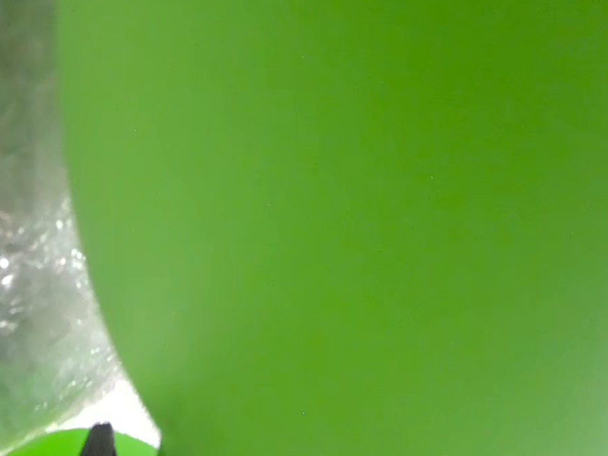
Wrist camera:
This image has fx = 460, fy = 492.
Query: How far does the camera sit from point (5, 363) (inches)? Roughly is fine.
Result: 3 in or so.
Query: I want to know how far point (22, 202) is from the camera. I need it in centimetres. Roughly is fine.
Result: Roughly 7 cm.
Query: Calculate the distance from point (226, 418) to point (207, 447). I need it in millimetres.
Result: Around 7 mm, point to point.
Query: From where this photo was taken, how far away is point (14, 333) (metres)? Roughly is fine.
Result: Its depth is about 0.08 m.
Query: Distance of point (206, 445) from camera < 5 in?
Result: Yep
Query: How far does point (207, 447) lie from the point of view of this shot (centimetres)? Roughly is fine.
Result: Depth: 7 cm.
